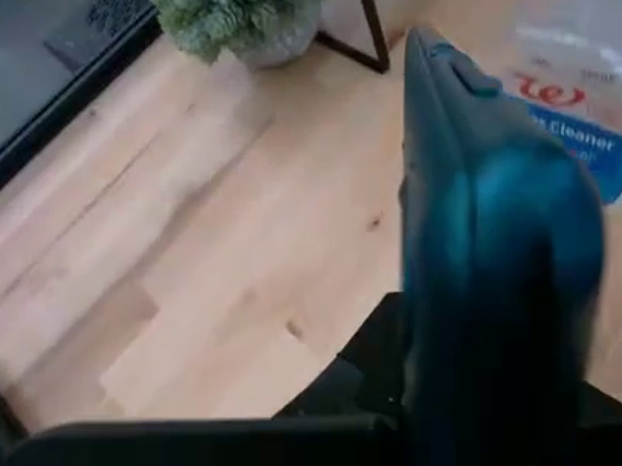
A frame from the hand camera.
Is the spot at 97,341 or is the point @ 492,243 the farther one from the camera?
The spot at 97,341

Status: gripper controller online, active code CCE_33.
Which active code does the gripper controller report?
The gripper controller reports active code CCE_33.

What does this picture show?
A close-up view over a pale wood surface shows a glossy teal and dark object in front, a green plant in a grey pot at the top, and a package with a red logo and blue label at the right.

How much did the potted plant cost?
The photo doesn't show what the plant cost, so I can't tell.

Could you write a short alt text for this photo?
A shiny blue-green object stands close to the camera above a light wooden surface, with a potted plant behind.

